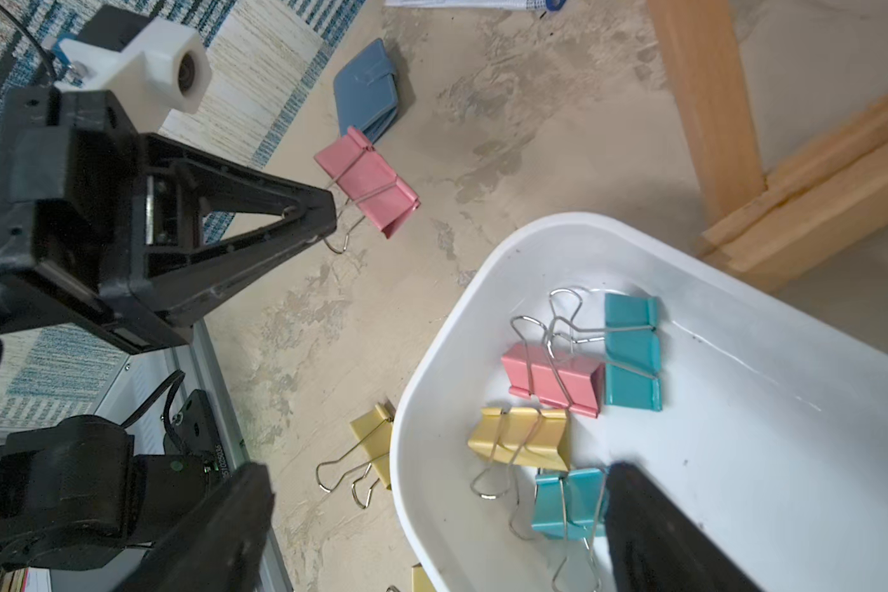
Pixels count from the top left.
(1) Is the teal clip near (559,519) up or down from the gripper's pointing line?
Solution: In gripper coordinates, pointing straight at the teal clip near (559,519) requires the gripper to move down.
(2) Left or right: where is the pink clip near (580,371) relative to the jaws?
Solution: Right, judging by the image.
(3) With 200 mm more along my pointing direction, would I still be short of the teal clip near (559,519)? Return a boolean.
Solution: false
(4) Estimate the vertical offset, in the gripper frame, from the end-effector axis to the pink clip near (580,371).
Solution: The up/down move of the end effector in its own frame that lines it up with the pink clip near (580,371) is 62 mm down.
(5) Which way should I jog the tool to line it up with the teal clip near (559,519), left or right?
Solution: The answer is right.
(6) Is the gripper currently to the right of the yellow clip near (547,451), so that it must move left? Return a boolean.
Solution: false
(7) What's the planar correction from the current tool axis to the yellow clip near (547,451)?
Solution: The gripper should go 55 mm right and 94 mm down.
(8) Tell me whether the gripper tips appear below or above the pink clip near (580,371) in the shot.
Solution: In the shot, the gripper tips are below the pink clip near (580,371).
